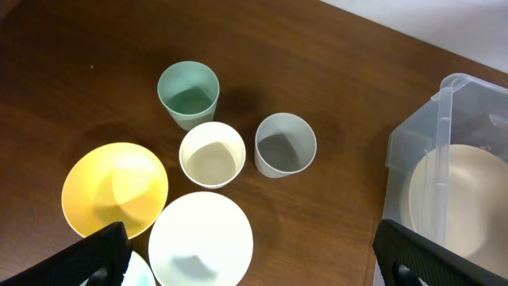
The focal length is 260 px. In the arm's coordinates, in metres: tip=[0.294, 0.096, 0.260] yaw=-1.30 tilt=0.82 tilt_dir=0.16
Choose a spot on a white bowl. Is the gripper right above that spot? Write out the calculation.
White bowl: pixel (201, 237)
Going straight down, the gripper lands at: (229, 238)
Offset right in the image ≈ -0.037 m
Offset up in the image ≈ 0.001 m
Image right, in the arm's axes = (cos(yaw), sin(yaw)) = (cos(-1.30), sin(-1.30)) = (0.267, -0.964)
Image up, in the arm's axes = (-sin(yaw), cos(yaw)) = (0.964, 0.267)
Move = offset right × image right + offset up × image up = -0.037 × (0.267, -0.964) + 0.001 × (0.964, 0.267) = (-0.009, 0.036) m
Target = tip + move = (0.294, 0.096) + (-0.009, 0.036) = (0.285, 0.132) m
Length of the move = √((-0.009)² + 0.036²) = 0.037 m
Lined up (within 0.02 m)? 0.037 ≥ 0.02, so no
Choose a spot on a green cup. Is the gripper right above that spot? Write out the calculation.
Green cup: pixel (188, 94)
Going straight down, the gripper lands at: (229, 238)
Offset right in the image ≈ -0.071 m
Offset up in the image ≈ 0.203 m
Image right, in the arm's axes = (cos(yaw), sin(yaw)) = (cos(-1.30), sin(-1.30)) = (0.267, -0.964)
Image up, in the arm's axes = (-sin(yaw), cos(yaw)) = (0.964, 0.267)
Move = offset right × image right + offset up × image up = -0.071 × (0.267, -0.964) + 0.203 × (0.964, 0.267) = (0.177, 0.123) m
Target = tip + move = (0.294, 0.096) + (0.177, 0.123) = (0.471, 0.219) m
Length of the move = √(0.177² + 0.123²) = 0.216 m
Lined up (within 0.02 m)? 0.216 ≥ 0.02, so no
